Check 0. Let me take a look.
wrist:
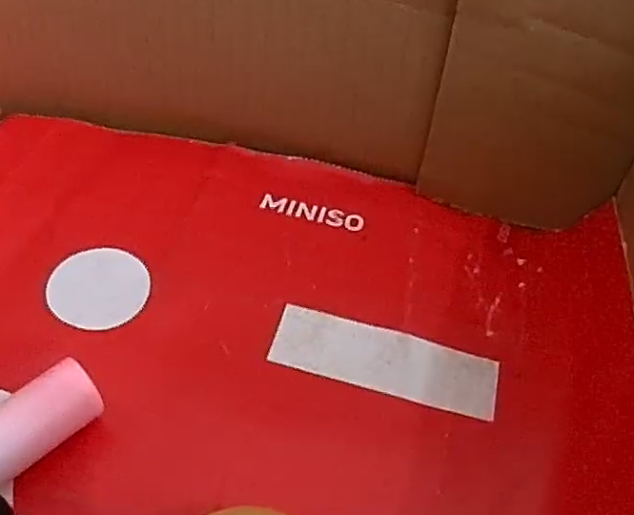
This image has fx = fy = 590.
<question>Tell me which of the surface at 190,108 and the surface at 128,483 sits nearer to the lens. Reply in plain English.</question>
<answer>The surface at 128,483 sits closer.</answer>
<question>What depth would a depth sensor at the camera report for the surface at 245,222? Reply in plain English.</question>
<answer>About 7.6 inches from the camera.</answer>
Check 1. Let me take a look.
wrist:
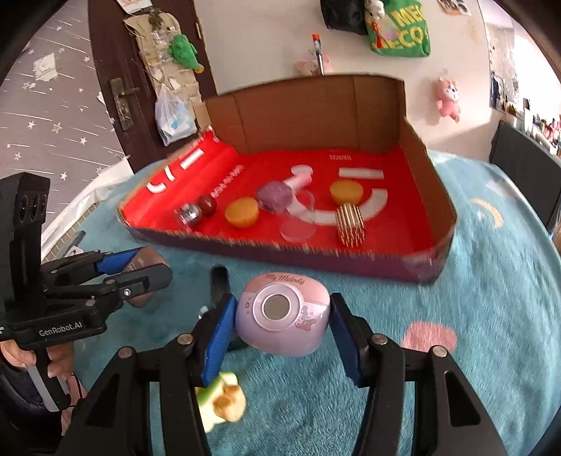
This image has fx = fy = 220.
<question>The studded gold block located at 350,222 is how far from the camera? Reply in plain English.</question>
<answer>The depth is 7.1 inches.</answer>
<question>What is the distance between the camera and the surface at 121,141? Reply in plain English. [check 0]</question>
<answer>Maybe 8.6 inches.</answer>
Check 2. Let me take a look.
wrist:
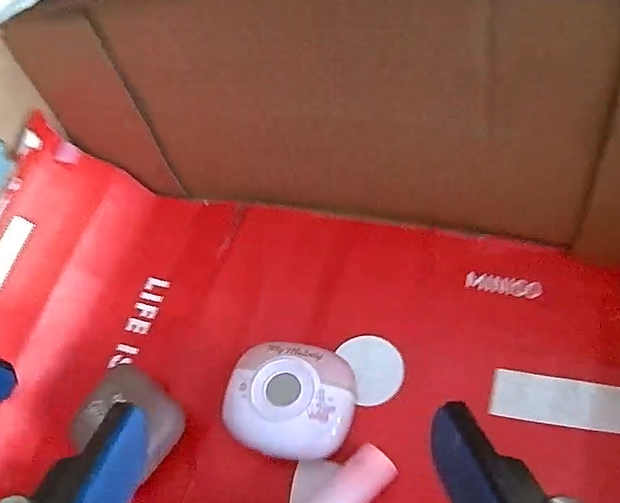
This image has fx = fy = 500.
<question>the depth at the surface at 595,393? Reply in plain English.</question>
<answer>About 7.1 inches.</answer>
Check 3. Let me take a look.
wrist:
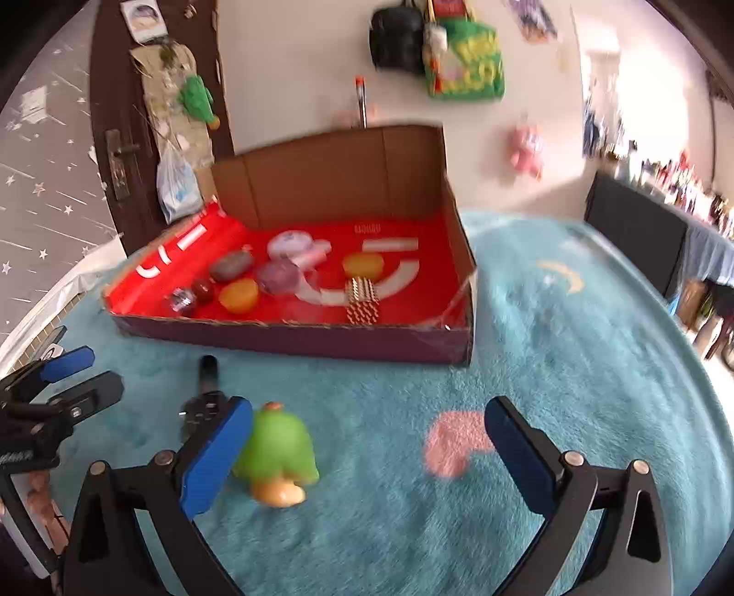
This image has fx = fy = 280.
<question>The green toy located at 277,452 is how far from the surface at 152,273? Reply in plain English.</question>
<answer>roughly 12.2 inches</answer>
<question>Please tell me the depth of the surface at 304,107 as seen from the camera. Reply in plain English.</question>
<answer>The surface at 304,107 sits about 39.3 inches away.</answer>
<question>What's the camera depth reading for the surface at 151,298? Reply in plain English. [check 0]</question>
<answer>Around 6.6 inches.</answer>
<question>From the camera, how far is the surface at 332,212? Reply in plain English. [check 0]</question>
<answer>7.9 inches, roughly.</answer>
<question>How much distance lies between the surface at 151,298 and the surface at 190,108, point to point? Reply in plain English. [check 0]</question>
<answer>Somewhere around 3.2 inches.</answer>
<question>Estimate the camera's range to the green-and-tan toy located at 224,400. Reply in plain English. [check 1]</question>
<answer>That's 3.7 inches.</answer>
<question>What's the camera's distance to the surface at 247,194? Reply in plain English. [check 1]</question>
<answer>Approximately 11.1 inches.</answer>
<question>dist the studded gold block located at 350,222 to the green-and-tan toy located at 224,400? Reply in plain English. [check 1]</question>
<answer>Around 6.4 inches, point to point.</answer>
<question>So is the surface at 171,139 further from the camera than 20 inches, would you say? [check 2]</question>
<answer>no</answer>
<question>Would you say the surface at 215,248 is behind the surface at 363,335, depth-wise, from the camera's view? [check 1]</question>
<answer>yes</answer>
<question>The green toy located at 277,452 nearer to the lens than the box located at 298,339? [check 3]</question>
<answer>yes</answer>
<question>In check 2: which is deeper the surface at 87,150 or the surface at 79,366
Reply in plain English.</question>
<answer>The surface at 87,150, I'd say.</answer>
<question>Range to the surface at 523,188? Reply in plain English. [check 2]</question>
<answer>I'd say 7.7 inches.</answer>
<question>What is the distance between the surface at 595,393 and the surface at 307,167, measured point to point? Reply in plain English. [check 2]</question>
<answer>About 6.6 inches, straight-line.</answer>
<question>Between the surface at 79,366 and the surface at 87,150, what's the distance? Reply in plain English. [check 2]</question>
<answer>Somewhere around 5.1 inches.</answer>
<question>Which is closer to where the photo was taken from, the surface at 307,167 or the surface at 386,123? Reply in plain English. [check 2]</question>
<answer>Pretty sure it's the surface at 386,123.</answer>
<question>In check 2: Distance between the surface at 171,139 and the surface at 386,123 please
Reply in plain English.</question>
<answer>They're about 4.5 inches apart.</answer>
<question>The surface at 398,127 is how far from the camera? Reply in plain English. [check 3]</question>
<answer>11.3 inches, roughly.</answer>
